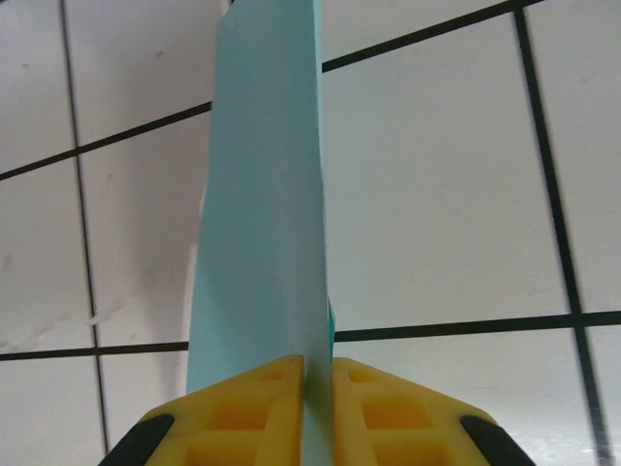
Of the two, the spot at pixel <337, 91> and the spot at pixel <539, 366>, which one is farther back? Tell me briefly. The spot at pixel <337, 91> is more distant.
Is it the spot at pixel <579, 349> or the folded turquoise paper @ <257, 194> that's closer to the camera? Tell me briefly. The nearer one is the spot at pixel <579, 349>.
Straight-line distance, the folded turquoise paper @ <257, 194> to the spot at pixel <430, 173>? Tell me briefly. About 6.5 centimetres.
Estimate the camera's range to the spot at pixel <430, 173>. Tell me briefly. 13.0 centimetres from the camera.
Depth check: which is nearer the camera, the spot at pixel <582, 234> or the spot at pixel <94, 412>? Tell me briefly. The closer one is the spot at pixel <582, 234>.
